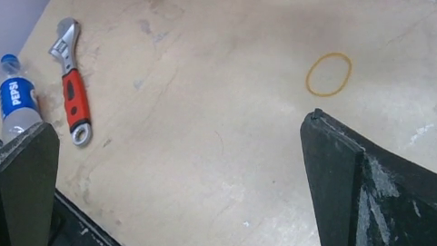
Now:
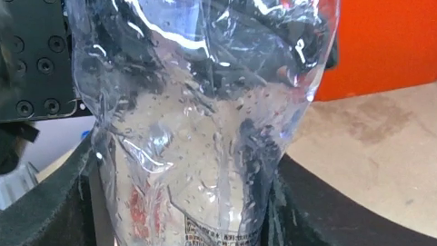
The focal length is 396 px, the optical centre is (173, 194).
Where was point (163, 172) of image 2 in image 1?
out of view
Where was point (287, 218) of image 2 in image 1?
on the gripper
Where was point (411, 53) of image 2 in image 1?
out of view
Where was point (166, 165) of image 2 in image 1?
out of view
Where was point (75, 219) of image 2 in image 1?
on the gripper
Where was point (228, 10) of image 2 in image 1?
out of view
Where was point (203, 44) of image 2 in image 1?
out of view
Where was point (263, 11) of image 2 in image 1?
out of view
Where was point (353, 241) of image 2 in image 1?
on the gripper
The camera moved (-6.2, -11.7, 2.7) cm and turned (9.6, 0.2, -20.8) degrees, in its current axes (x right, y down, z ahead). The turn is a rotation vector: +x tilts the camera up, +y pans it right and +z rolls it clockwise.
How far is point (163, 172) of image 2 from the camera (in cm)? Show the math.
Same point in image 1: out of view, so can't triangulate
Depth ~ 9.9 cm
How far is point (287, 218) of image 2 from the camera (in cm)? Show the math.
Same point in image 1: it moves with the camera, so can't triangulate
Depth ~ 8.2 cm
